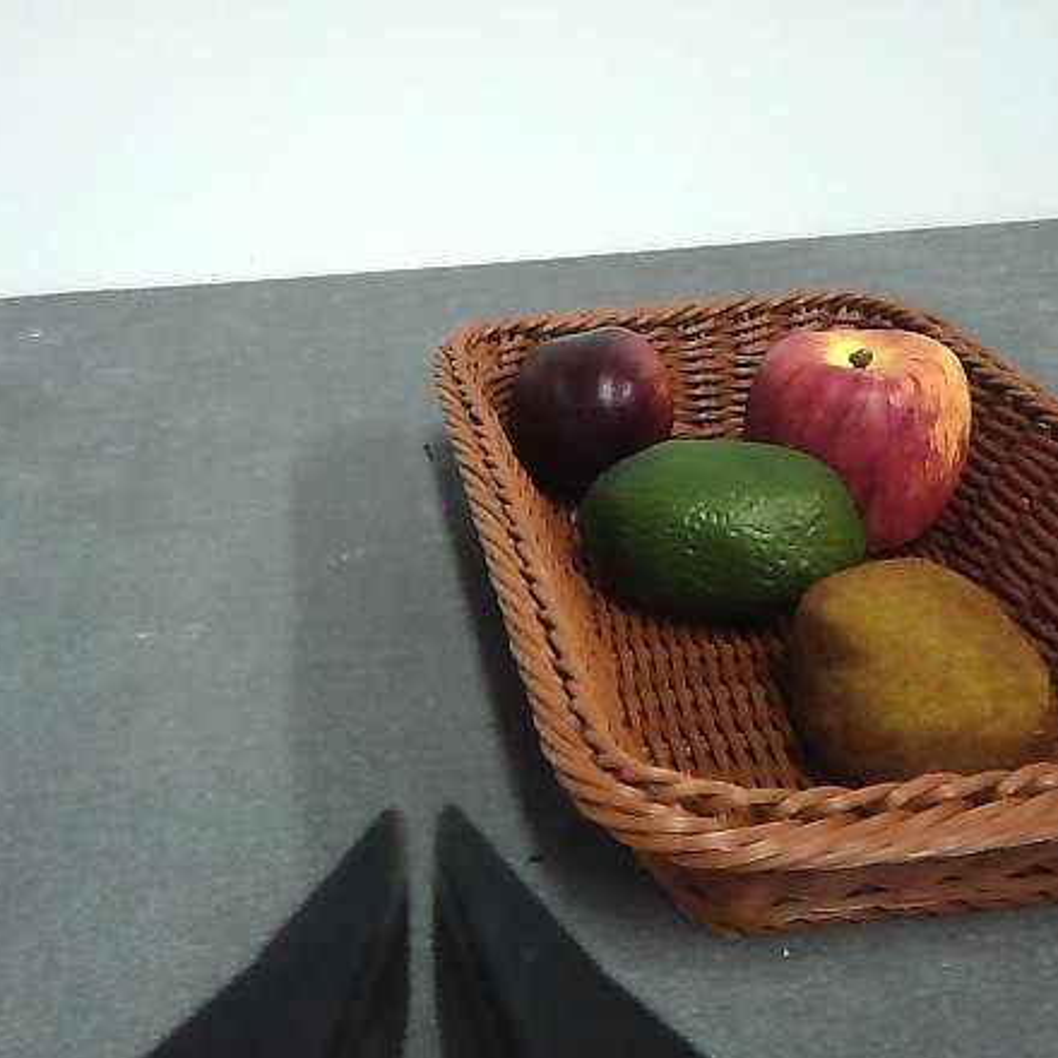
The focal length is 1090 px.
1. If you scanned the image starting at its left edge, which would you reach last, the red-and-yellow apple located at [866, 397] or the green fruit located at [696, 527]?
the red-and-yellow apple
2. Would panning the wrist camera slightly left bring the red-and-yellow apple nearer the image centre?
no
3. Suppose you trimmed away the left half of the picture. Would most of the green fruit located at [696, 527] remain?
yes
